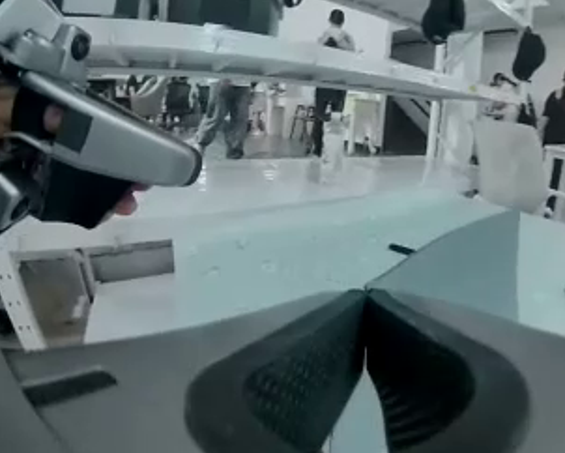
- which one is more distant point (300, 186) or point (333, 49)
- Point (300, 186) lies farther out.
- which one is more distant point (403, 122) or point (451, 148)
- Point (403, 122) lies farther out.
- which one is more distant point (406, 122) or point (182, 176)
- Point (406, 122) lies farther out.
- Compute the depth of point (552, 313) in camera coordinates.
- Approximately 256 millimetres.
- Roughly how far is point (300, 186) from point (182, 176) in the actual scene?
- That's roughly 706 millimetres.
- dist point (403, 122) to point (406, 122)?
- They're about 79 millimetres apart.
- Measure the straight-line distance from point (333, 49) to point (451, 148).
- I'd say 1400 millimetres.
